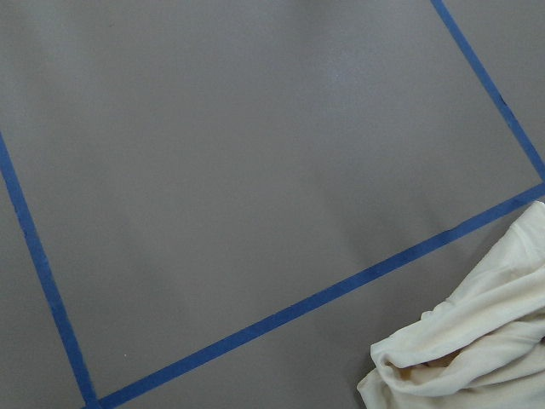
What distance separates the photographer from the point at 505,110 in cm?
34.5

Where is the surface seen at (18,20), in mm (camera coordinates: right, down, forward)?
(-221, -162, 342)

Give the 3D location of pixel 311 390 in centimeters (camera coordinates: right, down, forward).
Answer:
(2.8, 13.6, 29.3)

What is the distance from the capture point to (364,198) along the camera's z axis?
324 mm

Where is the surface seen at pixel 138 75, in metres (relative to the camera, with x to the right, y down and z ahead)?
(-0.114, -0.112, 0.337)

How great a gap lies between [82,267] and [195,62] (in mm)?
192

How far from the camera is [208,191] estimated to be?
0.319m

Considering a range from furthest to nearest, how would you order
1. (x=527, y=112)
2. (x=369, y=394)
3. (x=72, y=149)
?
1. (x=527, y=112)
2. (x=72, y=149)
3. (x=369, y=394)

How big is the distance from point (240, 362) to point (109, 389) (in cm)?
9.7

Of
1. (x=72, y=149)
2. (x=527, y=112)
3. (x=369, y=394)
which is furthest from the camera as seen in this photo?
(x=527, y=112)

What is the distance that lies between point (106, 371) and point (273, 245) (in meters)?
0.154

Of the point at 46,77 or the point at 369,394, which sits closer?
the point at 369,394

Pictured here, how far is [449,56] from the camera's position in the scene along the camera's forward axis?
1.159ft

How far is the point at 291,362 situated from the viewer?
0.296 meters

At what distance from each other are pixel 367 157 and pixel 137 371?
9.64 inches

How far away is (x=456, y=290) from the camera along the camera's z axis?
308 millimetres

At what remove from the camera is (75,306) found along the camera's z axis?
29.8cm

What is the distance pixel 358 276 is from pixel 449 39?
0.754 feet

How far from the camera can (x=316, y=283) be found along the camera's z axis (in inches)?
12.15

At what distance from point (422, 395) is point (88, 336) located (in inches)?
9.77

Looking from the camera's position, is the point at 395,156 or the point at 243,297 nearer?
the point at 243,297

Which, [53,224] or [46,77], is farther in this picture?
[46,77]

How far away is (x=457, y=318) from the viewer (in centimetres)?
29.4
